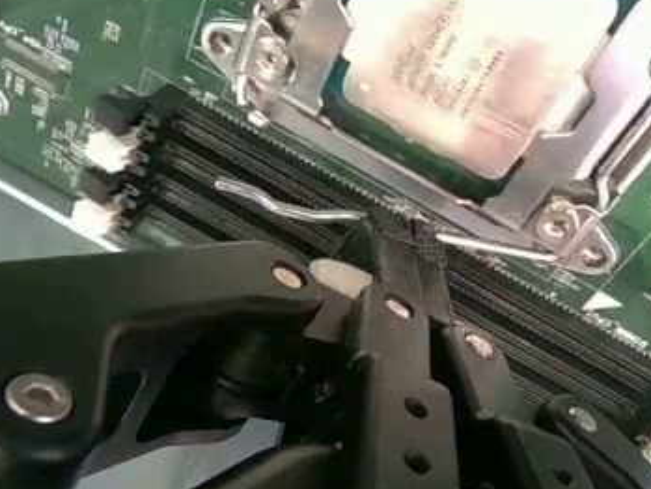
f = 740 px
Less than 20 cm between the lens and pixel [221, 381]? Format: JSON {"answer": true}
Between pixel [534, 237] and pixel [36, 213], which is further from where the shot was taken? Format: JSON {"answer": "pixel [36, 213]"}
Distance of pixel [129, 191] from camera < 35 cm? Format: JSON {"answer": true}
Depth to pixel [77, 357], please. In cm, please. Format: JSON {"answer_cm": 7.6}
